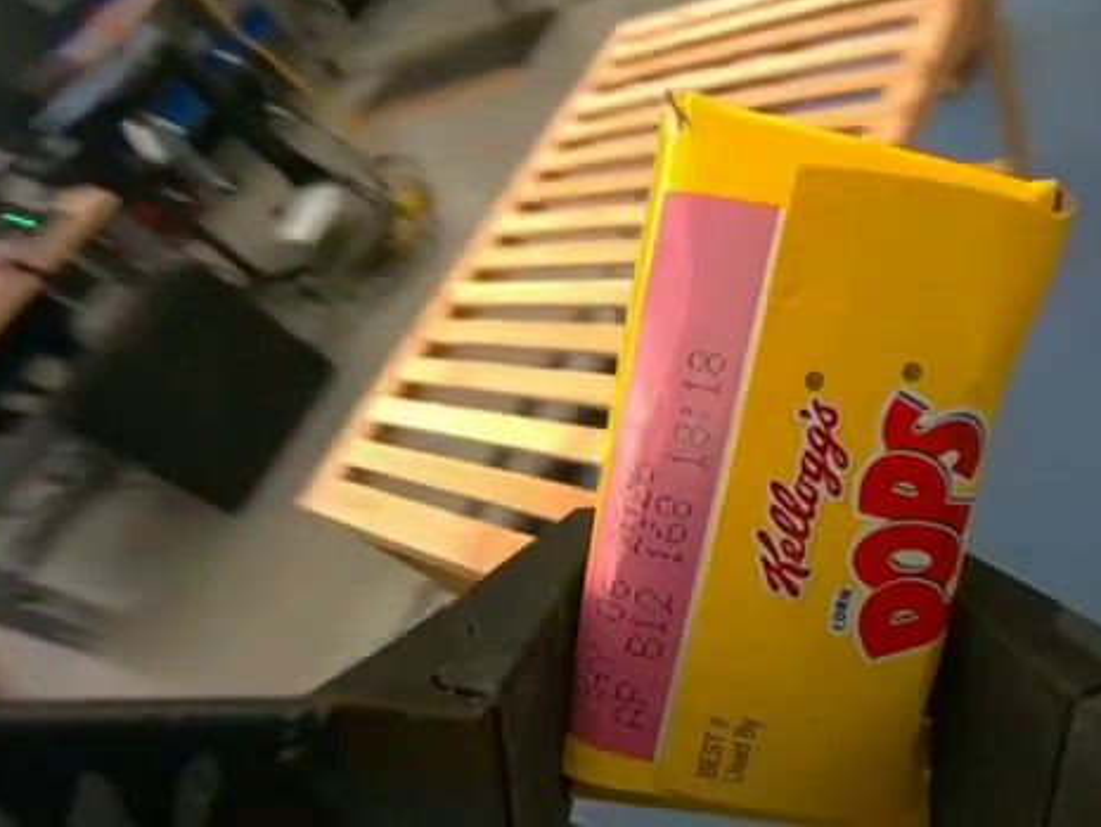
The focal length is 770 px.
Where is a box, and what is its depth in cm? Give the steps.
Position in the image: (846, 380)
Endpoints: (610, 433), (969, 519)
Span in pixels = √((969 − 610)² + (519 − 433)²) = 369 px
True span ≈ 3.6 cm
Depth = focal length × true span ÷ span in pixels = 770 × 3.6 ÷ 369 = 7.5 cm
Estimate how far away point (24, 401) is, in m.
2.326
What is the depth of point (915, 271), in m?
0.071
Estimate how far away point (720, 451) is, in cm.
7.4
